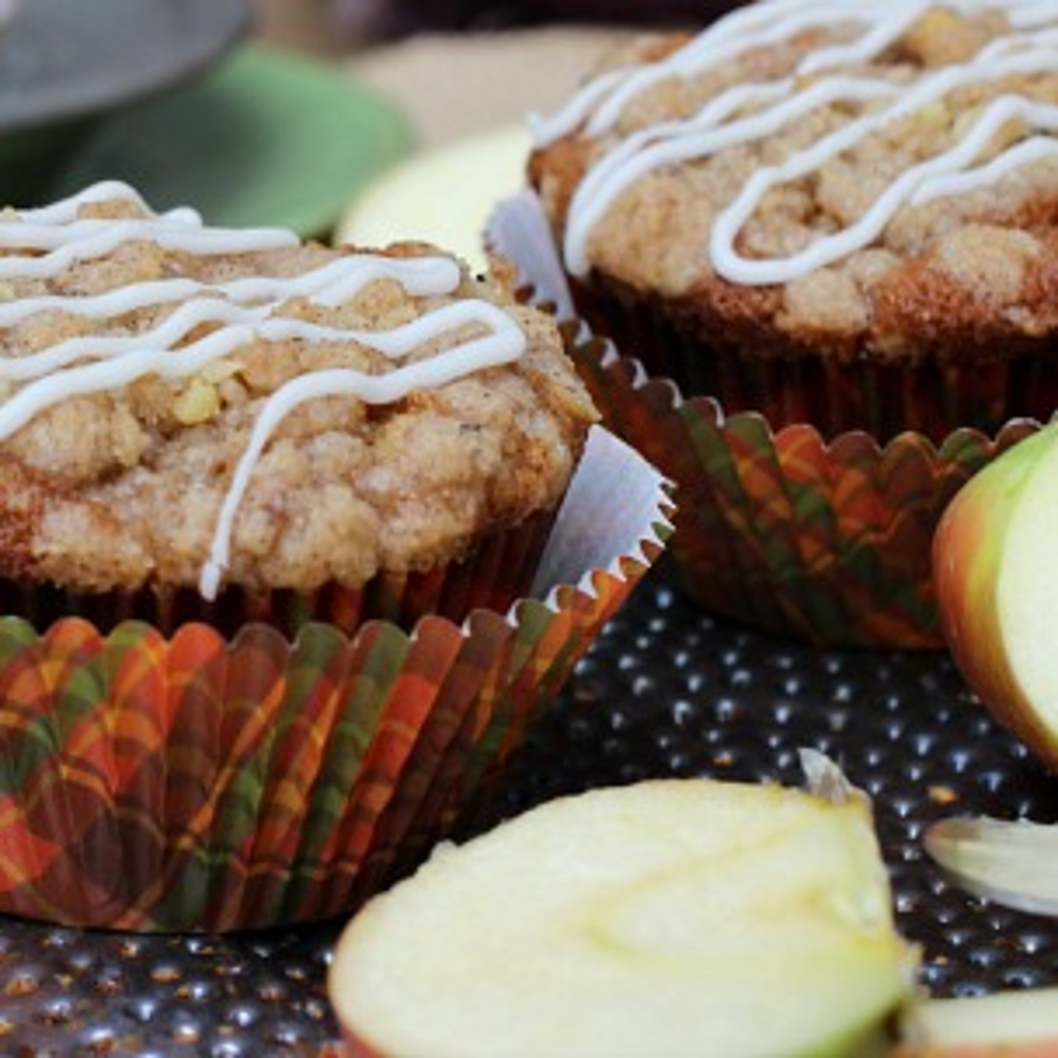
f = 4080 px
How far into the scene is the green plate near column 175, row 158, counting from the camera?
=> About 0.566 meters
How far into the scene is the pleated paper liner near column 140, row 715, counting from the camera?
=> About 0.320 meters
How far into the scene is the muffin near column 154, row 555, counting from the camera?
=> About 0.318 meters
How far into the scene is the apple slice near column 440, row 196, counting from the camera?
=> About 0.461 meters
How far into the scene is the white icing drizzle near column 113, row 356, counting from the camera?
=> About 0.325 meters
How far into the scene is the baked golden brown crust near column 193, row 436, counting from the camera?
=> About 0.325 meters
